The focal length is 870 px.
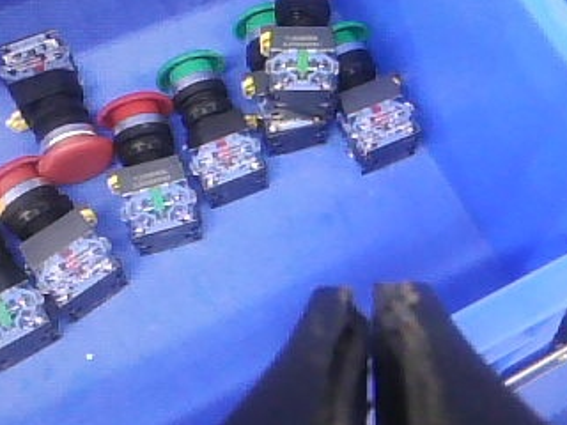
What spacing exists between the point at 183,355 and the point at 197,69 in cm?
14.5

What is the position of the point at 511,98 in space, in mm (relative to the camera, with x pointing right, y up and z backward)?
(96, 48, -357)

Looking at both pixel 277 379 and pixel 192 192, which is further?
pixel 192 192

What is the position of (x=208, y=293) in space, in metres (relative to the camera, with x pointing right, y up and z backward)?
(-0.037, -0.040, -0.441)

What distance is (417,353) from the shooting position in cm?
10.0

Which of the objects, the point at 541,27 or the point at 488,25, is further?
the point at 488,25

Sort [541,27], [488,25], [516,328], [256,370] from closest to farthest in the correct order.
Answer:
[516,328] → [541,27] → [488,25] → [256,370]

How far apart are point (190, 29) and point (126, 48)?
0.04 m

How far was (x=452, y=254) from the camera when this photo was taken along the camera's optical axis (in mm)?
445

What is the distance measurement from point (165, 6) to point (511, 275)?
0.25 metres

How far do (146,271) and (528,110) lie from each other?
0.678ft

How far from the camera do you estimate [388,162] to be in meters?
0.46

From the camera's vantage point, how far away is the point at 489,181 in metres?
0.41

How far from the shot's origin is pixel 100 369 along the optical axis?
42.6 cm

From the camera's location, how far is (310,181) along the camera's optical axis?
1.519ft

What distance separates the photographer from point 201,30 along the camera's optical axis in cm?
50.3

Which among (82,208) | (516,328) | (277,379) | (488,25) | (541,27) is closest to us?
(277,379)

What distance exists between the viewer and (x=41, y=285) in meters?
0.42

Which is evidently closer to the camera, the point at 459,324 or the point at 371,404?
the point at 371,404

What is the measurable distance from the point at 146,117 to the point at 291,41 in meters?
0.08

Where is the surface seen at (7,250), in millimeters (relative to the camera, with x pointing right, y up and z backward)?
(-128, -17, -427)

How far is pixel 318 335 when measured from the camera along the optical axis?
0.358 ft

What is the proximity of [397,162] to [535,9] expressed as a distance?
159mm
